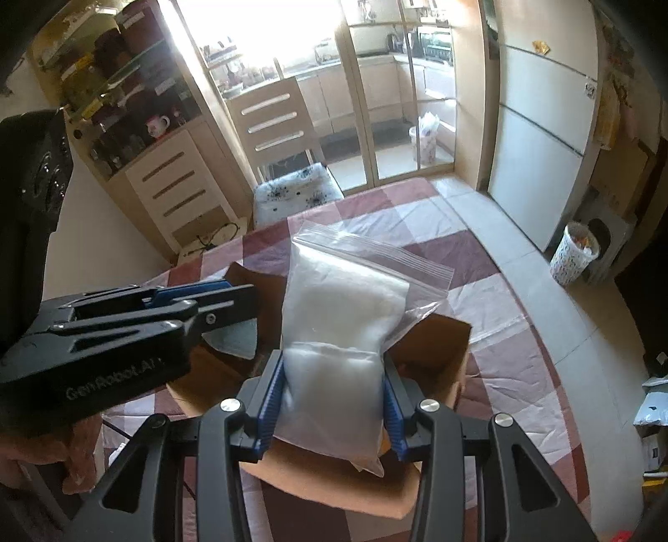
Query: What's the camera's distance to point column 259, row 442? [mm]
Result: roughly 66 millimetres
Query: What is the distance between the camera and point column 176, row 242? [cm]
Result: roughly 112.9 centimetres
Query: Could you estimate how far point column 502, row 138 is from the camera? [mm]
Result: roughly 1142 millimetres
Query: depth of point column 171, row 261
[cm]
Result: roughly 128.4 centimetres
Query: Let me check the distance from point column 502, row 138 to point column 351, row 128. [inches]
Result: roughly 39.7 inches
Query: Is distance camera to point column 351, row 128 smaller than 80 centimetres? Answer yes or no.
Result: no
